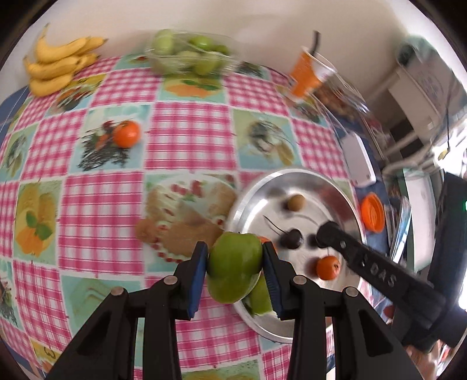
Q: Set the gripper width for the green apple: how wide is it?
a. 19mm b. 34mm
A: b
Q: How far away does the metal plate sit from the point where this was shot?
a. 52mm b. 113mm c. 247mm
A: c
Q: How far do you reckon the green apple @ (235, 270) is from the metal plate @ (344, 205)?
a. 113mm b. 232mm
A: b
